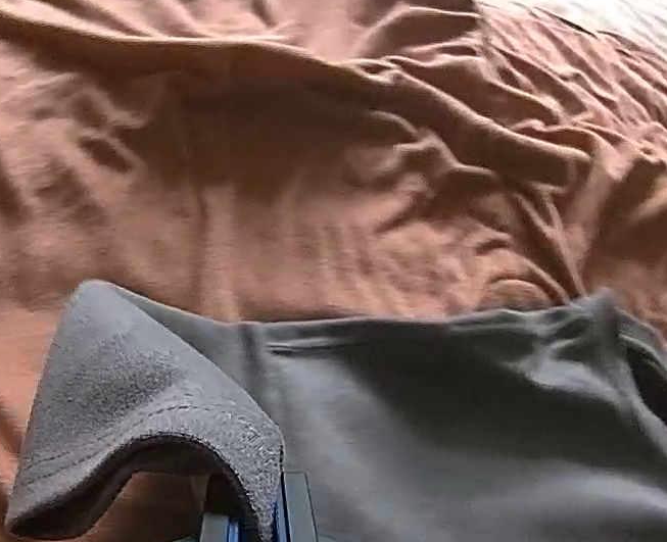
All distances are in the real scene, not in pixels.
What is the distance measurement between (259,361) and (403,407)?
0.066 m

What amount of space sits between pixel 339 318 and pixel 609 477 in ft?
0.510

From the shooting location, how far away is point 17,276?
0.255 meters

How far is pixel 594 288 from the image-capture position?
1.150 ft

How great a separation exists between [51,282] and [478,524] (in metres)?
0.213

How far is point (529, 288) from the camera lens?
1.100ft

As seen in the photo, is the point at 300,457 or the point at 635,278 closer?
the point at 300,457

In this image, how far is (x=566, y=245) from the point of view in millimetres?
348

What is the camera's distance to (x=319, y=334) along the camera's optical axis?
0.925 feet

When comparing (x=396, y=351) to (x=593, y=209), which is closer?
(x=396, y=351)

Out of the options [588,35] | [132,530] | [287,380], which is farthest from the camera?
[588,35]

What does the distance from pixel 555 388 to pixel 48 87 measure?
11.92 inches

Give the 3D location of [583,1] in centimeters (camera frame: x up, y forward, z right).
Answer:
(33.1, 67.8, 31.3)

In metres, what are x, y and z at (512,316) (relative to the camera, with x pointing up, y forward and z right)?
(-0.020, 0.286, 0.084)

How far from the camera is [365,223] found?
32.9cm

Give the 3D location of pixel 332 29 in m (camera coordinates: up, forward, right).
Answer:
(0.172, 0.425, 0.003)

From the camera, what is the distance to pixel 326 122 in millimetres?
349

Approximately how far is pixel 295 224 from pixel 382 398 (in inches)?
3.93

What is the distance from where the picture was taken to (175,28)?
0.381 metres

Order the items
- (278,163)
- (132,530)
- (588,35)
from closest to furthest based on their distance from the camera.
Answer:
(132,530) → (278,163) → (588,35)

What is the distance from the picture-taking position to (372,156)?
0.353m

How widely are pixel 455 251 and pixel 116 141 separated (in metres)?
0.186

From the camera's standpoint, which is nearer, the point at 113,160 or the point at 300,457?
the point at 300,457
